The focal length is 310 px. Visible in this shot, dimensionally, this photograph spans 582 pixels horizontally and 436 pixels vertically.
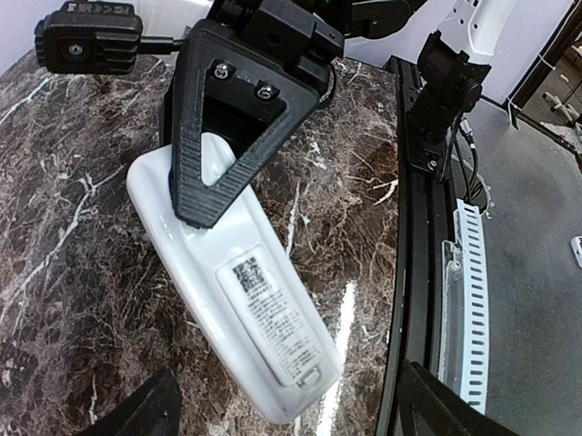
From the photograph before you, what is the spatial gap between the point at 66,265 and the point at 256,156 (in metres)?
0.242

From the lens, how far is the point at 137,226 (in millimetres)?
279

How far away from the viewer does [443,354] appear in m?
0.257

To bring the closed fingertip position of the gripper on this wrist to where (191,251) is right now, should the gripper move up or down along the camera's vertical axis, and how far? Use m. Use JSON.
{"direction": "up", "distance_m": 0.042}

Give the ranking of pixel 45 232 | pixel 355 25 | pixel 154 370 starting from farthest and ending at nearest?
pixel 45 232, pixel 154 370, pixel 355 25

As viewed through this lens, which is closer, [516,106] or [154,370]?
[154,370]

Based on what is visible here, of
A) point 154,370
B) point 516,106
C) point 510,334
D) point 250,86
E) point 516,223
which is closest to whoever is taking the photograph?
point 250,86

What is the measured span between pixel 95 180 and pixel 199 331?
0.656 feet

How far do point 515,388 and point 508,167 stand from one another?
14.02 inches

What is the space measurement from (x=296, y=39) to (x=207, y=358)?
0.762 ft

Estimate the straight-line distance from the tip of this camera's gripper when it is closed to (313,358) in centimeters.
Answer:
3.2

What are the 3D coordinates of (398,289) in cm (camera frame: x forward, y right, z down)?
(29.1, 11.5, 7.0)

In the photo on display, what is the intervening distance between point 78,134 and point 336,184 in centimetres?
32.4

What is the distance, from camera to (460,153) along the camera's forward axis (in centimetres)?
40.5

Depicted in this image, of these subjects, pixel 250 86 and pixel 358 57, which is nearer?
pixel 250 86

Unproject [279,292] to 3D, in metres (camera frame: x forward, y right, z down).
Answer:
(0.123, -0.002, 0.030)

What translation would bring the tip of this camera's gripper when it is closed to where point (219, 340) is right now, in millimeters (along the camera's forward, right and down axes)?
(20, -27, -7)

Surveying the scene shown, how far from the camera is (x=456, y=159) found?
1.331 ft

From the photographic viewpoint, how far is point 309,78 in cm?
12.9

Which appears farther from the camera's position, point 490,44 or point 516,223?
point 516,223

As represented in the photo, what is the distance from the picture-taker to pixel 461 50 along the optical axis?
0.898 feet

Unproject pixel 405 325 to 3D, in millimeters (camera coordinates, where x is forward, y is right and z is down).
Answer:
(275, 118, 103)

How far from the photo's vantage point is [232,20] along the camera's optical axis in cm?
12.1

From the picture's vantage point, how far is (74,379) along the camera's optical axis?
0.198 metres

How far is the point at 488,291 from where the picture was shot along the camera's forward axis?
30.3 centimetres

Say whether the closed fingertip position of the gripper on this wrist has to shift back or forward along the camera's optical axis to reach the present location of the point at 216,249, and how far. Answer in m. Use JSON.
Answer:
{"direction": "forward", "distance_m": 0.024}

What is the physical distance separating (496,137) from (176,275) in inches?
23.16
